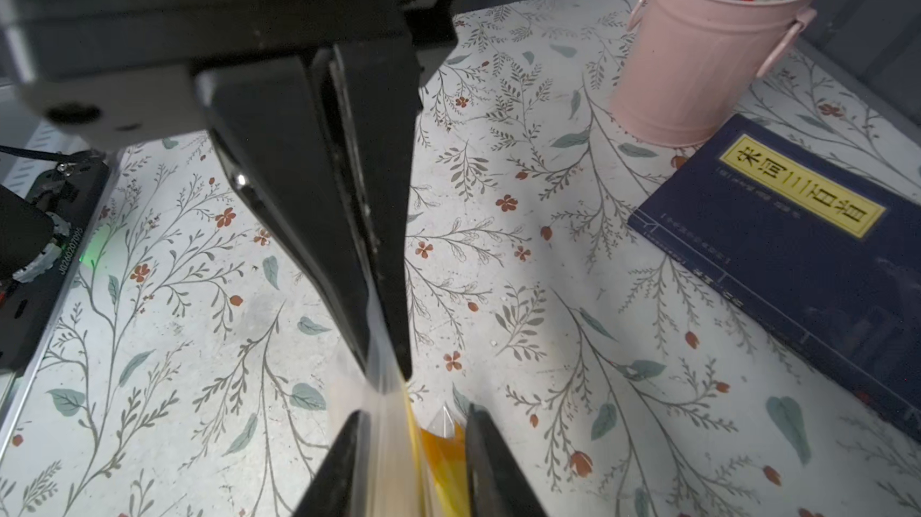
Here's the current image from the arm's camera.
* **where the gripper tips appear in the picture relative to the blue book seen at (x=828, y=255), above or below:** below
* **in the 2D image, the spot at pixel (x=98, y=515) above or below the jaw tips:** below
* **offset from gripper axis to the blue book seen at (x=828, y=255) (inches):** right by 10.0 / down by 1.2
